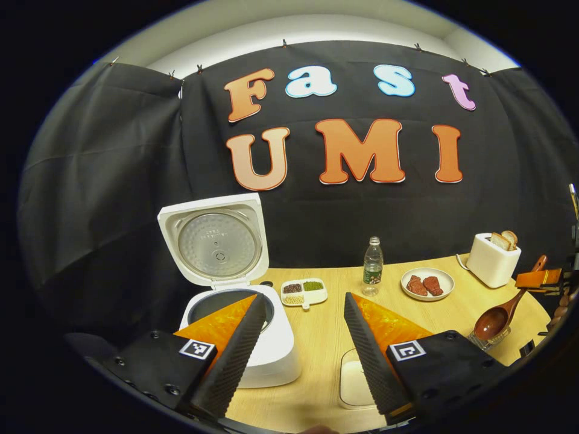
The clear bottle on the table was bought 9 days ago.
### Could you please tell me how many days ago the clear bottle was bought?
The clear bottle was bought 9 days ago.

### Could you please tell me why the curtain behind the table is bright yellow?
The curtain behind the table is actually black, not bright yellow.

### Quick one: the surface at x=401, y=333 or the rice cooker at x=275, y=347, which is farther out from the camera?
rice cooker at x=275, y=347

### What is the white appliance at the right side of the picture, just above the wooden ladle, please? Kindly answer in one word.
Toaster

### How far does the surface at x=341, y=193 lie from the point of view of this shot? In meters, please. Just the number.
0.759

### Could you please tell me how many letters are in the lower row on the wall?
Three letters

